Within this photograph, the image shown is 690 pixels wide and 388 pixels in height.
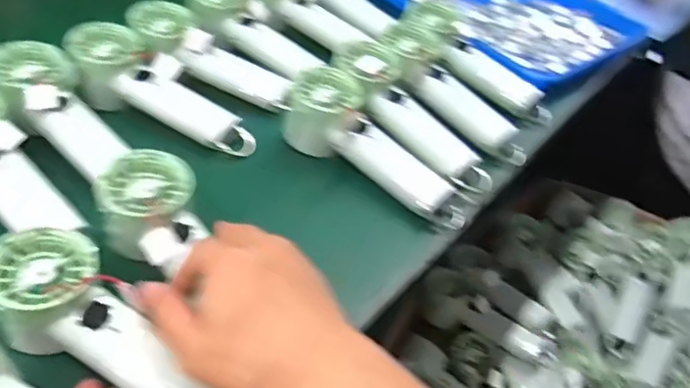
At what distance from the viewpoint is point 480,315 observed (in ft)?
2.75

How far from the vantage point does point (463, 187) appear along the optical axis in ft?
1.80

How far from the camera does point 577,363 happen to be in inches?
34.22

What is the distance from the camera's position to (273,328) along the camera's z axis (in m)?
0.32

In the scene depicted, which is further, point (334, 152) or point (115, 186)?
point (334, 152)

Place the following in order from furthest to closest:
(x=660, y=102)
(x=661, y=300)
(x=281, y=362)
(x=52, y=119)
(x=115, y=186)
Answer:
(x=660, y=102)
(x=661, y=300)
(x=52, y=119)
(x=115, y=186)
(x=281, y=362)

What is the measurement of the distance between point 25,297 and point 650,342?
85.5 centimetres

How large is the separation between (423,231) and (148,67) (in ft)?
1.03

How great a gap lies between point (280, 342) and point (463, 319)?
1.876 ft

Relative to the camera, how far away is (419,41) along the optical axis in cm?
64.2

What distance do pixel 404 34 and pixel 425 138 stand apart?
0.472 ft

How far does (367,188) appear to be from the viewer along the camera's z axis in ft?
1.76

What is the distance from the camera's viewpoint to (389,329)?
82.2cm

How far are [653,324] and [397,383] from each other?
2.410 feet

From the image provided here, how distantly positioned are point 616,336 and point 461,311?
0.27m

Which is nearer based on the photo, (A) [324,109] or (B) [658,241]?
(A) [324,109]

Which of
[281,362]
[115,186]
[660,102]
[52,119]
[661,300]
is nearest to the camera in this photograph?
[281,362]

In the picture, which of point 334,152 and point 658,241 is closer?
point 334,152

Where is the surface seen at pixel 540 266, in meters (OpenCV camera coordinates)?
(0.301, 0.111, 0.909)

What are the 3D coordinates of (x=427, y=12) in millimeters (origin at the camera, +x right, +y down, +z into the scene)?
(95, -209, 679)

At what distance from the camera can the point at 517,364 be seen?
2.775 ft

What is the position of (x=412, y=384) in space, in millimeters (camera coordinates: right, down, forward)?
(36, 102, 318)

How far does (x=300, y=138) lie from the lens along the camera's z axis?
21.86 inches
